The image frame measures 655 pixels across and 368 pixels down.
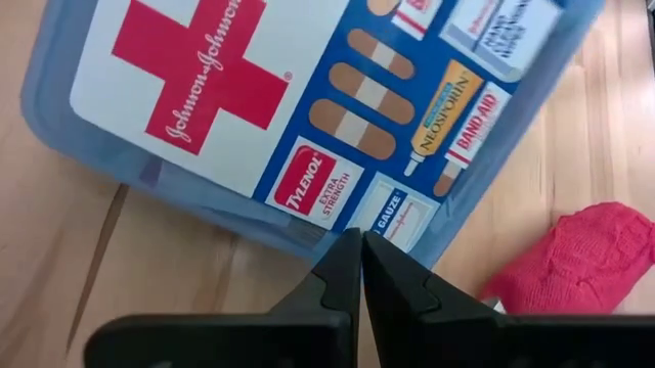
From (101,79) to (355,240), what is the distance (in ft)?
0.266

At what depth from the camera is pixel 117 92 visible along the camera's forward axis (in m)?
0.087

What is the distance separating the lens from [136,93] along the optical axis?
0.088 meters

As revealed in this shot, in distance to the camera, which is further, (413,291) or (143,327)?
(413,291)

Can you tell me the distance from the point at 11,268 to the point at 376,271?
0.306 ft

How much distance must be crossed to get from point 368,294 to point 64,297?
0.271ft

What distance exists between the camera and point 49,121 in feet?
0.289

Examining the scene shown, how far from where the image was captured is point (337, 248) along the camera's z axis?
0.090 m

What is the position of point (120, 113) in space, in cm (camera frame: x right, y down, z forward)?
(-5.7, -2.0, 8.9)

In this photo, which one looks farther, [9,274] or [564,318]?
[9,274]

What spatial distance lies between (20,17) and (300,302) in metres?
0.111

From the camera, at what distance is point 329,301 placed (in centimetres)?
6.2

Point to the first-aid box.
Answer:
[308, 102]

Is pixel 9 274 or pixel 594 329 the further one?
pixel 9 274

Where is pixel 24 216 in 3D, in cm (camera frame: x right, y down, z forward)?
(-8.2, 0.8, 8.7)

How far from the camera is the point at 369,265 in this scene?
3.42 inches

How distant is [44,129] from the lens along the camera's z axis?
0.089 meters

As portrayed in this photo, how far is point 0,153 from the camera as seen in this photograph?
87 mm
